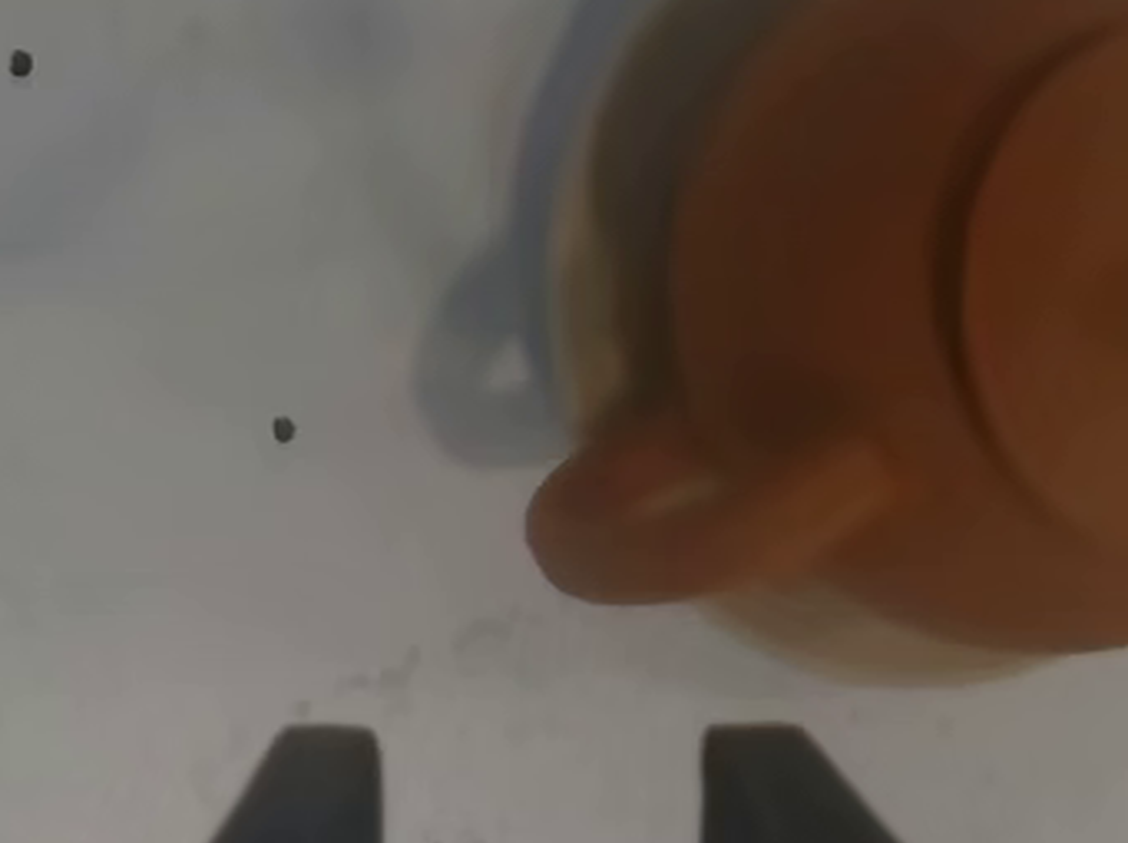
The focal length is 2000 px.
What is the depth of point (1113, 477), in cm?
21.9
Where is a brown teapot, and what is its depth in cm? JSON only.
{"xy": [1056, 216], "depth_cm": 21.2}
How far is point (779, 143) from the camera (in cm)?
22.9
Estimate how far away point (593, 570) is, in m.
0.227
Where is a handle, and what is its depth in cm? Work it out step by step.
Location: (636, 523)
Edge pixels: (531, 535), (883, 459)
Span in pixels = sqrt((883 - 531)^2 + (535 - 459)^2) = 360 px
Actual span ≈ 4.3 cm
Depth = focal length * actual span / span in pixels = 2000 * 4.3 / 360 = 23.9 cm
